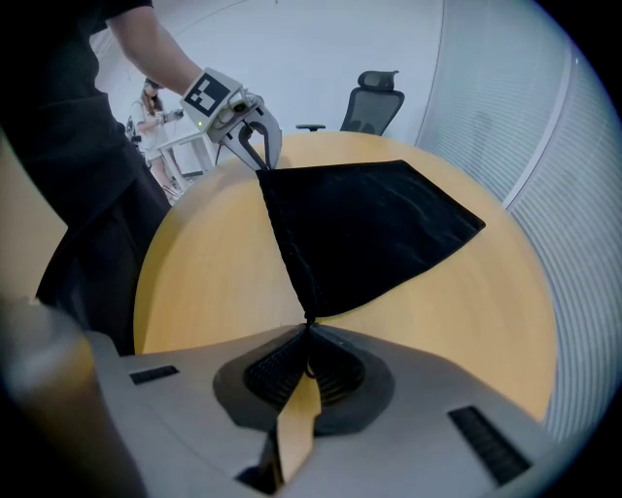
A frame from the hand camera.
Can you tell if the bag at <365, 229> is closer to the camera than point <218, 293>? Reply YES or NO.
NO

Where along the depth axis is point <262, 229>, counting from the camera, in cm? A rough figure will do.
17 centimetres

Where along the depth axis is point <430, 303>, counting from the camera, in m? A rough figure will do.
0.12 metres

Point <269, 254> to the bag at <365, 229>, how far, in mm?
115 millimetres

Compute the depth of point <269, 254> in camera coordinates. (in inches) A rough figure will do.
6 inches

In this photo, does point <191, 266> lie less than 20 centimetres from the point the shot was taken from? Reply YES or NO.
YES

